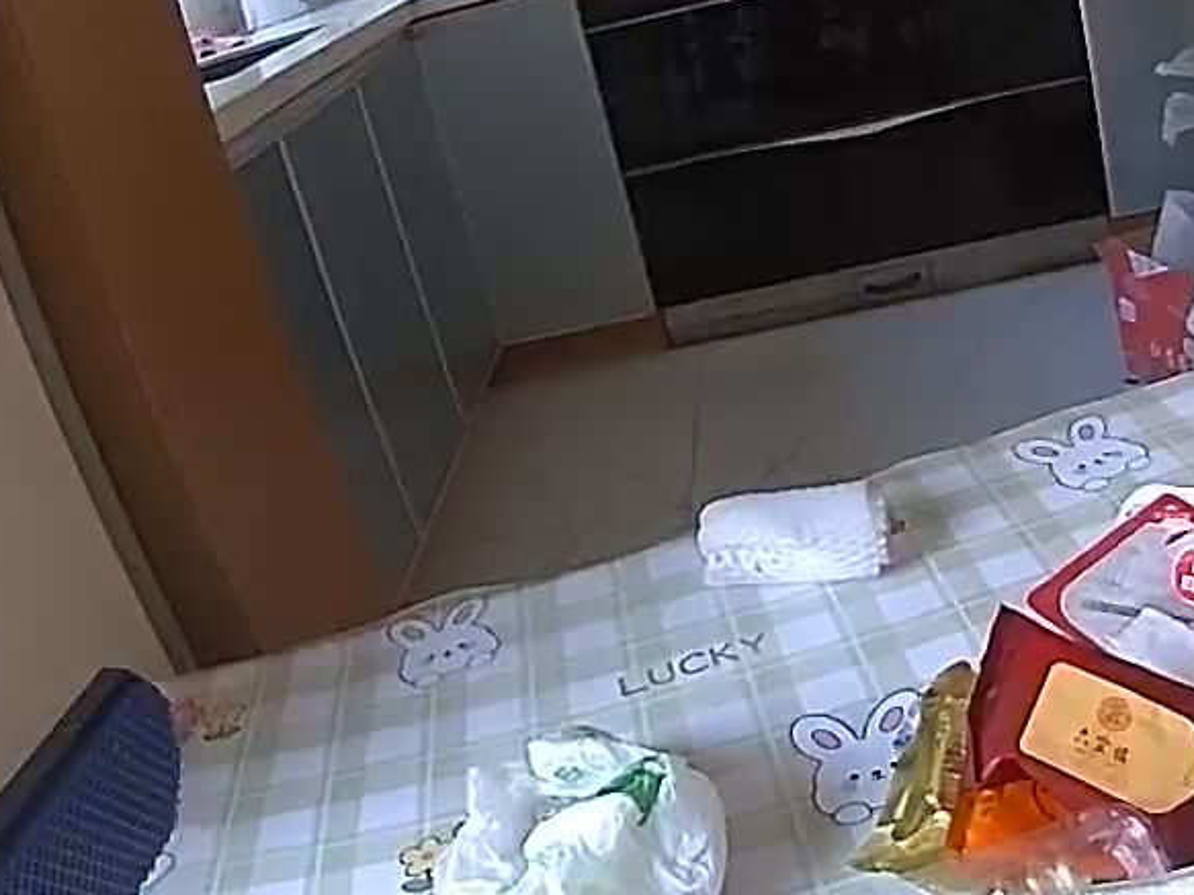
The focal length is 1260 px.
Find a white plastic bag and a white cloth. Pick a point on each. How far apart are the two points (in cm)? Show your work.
White plastic bag: pixel (584, 873), depth ≈ 50.7 cm
White cloth: pixel (766, 531), depth ≈ 78.9 cm
Offset across the image ≈ 14.1 cm
Depth offset = 78.9 - 50.7 = 28.2 cm
Total distance = sqrt(offset across the image^2 + depth offset^2) = sqrt(14.1^2 + 28.2^2) = 31.5 cm
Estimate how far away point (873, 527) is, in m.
0.776
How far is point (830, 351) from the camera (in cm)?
234.9
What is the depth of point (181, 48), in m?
1.156
